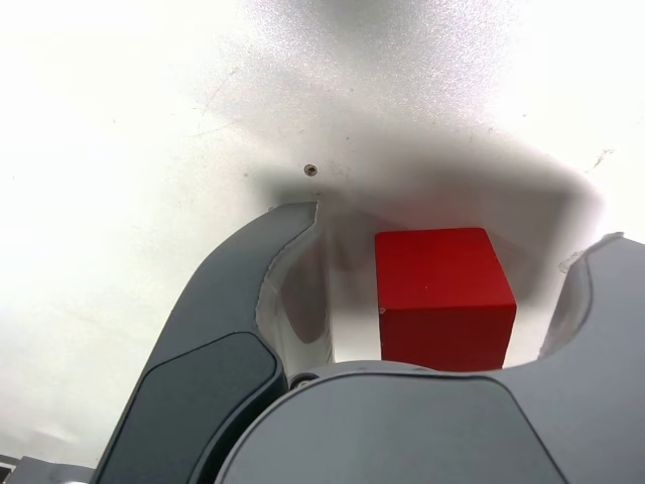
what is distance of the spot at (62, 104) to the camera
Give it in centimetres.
12.9 centimeters
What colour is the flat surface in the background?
White
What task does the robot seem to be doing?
Picking up a red cube
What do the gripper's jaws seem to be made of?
Plastic
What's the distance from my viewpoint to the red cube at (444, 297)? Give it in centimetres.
11.5 centimeters
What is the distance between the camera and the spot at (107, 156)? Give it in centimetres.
14.0 centimeters
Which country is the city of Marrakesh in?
Morocco
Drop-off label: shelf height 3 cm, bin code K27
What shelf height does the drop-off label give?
The label gives a shelf height of 3 cm.
